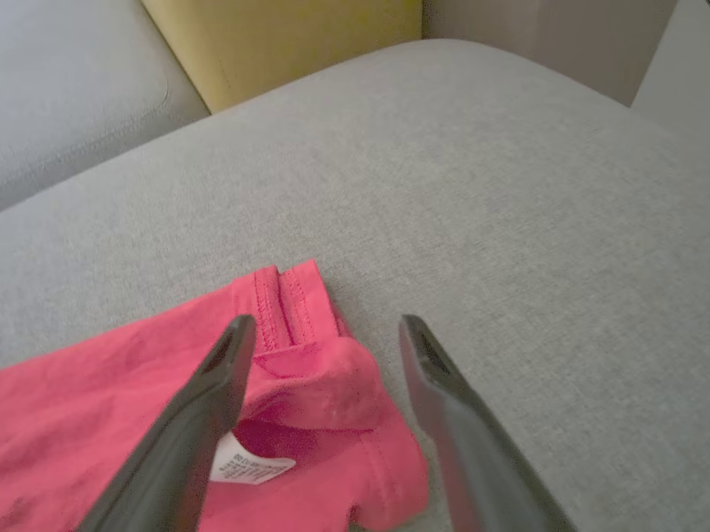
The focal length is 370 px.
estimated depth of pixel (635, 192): 8.7 inches
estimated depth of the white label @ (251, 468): 5.0 inches
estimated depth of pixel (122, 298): 8.1 inches
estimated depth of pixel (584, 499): 5.3 inches
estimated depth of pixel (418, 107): 11.7 inches
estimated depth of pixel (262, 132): 12.0 inches
